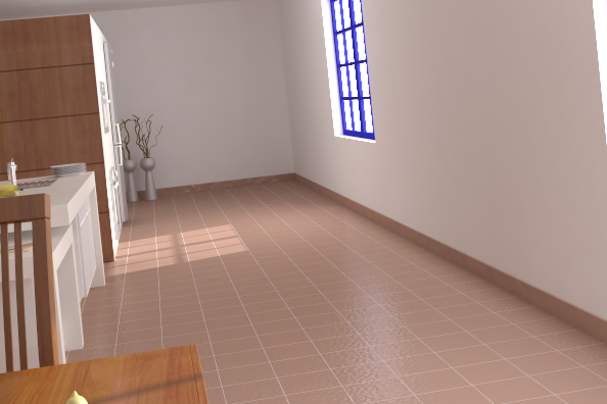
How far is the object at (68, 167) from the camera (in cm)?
620.5
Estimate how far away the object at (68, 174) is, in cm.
620.6
